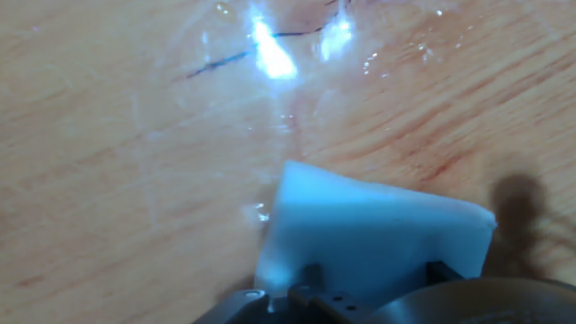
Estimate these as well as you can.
Taking depth into account, the point at [49, 263] and the point at [217, 38] are 5.2 in apart.
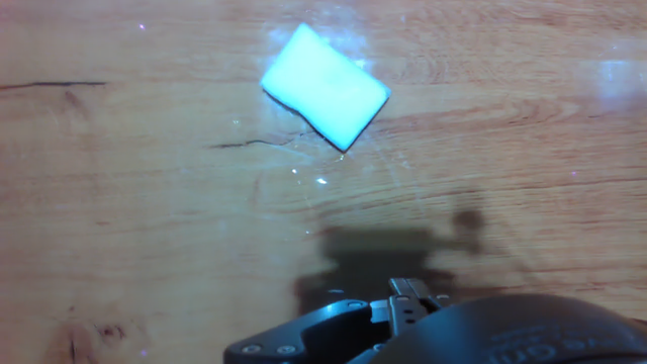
Taking depth into account, the point at [276, 115] and the point at [630, 29] are 13.0 in apart.
